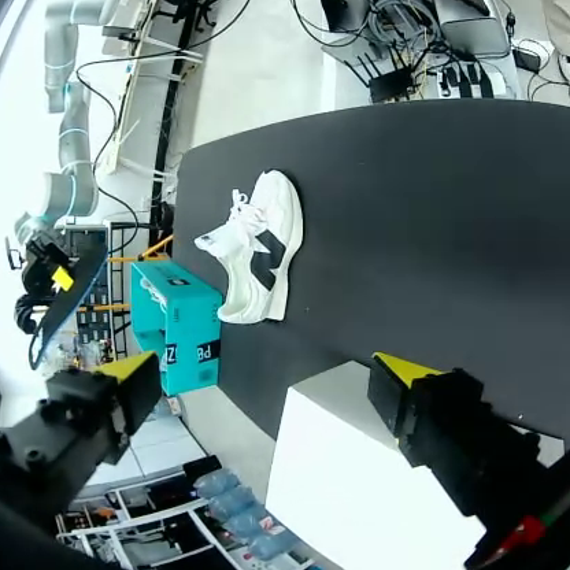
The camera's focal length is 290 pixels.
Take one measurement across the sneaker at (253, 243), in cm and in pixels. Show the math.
Actual size ≈ 25.4 cm
Endpoints: (237, 191), (278, 319)
Apparent size = √((278 − 237)² + (319 − 191)²) = 134 px
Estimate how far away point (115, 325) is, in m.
3.043
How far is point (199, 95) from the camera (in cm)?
266.2
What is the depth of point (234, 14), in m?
2.162
